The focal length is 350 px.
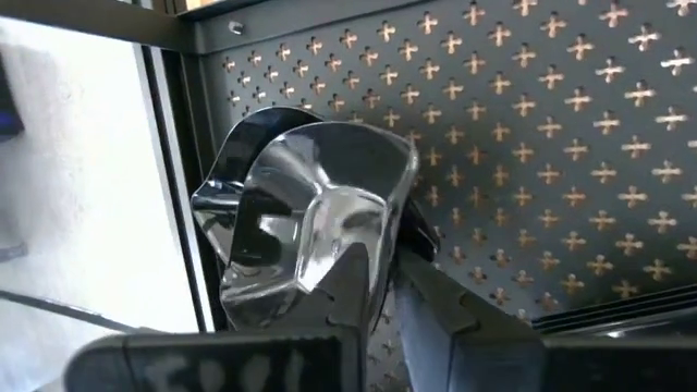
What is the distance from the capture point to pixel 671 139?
4.12 inches

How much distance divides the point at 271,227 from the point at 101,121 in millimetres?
1878

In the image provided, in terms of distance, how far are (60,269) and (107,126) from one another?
3.547ft

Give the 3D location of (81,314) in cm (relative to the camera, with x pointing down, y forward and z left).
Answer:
(69.0, 209.3, 162.4)

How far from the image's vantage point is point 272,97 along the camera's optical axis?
16.0 centimetres

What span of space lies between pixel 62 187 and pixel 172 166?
2219mm

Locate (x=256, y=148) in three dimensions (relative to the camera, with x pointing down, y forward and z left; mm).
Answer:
(-20, 142, 38)

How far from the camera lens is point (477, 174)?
5.17 inches

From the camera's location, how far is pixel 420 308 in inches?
2.97

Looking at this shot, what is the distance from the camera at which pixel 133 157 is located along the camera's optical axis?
61.22 inches

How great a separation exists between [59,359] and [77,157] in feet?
5.136

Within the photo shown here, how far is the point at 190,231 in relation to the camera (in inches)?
7.15

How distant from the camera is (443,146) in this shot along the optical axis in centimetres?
13.4

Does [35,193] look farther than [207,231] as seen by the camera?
Yes

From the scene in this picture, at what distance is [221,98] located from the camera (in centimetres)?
17.2

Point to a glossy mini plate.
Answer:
(306,219)

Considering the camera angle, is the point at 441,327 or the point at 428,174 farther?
the point at 428,174

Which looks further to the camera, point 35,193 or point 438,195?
point 35,193
